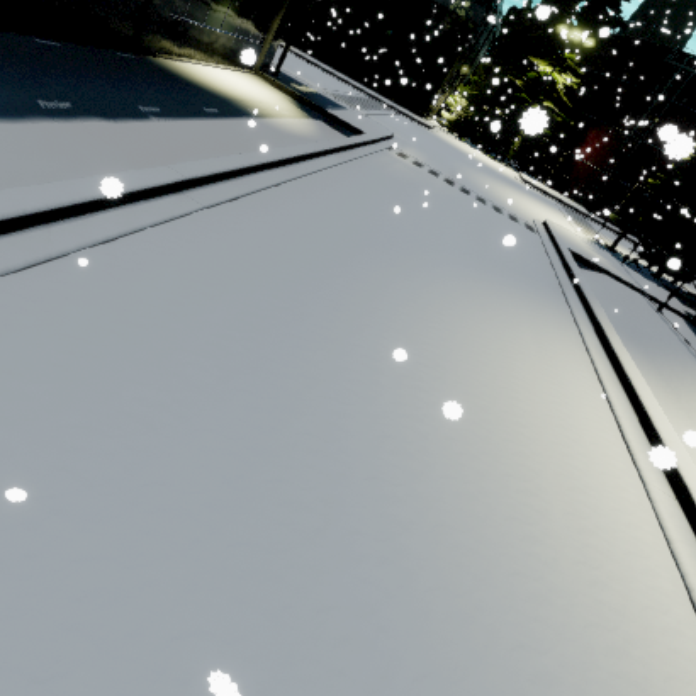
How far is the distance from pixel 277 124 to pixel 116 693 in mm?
14797

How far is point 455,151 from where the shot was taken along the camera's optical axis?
1328 inches

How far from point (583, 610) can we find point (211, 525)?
3079 mm

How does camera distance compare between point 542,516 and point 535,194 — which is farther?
point 535,194

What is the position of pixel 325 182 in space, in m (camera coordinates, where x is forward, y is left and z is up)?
(11.67, 0.53, 3.68)

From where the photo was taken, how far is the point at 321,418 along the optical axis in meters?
4.86

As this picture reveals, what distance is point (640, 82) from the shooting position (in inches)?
1599

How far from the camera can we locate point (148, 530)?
10.4 feet

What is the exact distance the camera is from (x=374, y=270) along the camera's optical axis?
28.2 ft

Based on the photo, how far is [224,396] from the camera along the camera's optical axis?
14.4 feet

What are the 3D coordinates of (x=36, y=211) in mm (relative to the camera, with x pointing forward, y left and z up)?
(4569, 2842, 1242)

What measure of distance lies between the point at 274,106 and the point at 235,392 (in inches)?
559

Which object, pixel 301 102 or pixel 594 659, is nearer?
pixel 594 659

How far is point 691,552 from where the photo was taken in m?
6.28

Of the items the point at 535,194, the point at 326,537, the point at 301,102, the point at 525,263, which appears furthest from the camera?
the point at 535,194

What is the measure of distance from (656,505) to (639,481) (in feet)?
1.58

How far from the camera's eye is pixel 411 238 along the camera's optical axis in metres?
11.4

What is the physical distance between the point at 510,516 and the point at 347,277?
391cm

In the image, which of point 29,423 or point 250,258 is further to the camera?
point 250,258

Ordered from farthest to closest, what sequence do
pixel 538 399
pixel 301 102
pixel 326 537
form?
pixel 301 102
pixel 538 399
pixel 326 537

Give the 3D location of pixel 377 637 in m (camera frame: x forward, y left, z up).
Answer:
(3.48, -0.15, -1.69)

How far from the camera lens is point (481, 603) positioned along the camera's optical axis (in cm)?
418

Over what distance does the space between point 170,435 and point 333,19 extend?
44593 millimetres
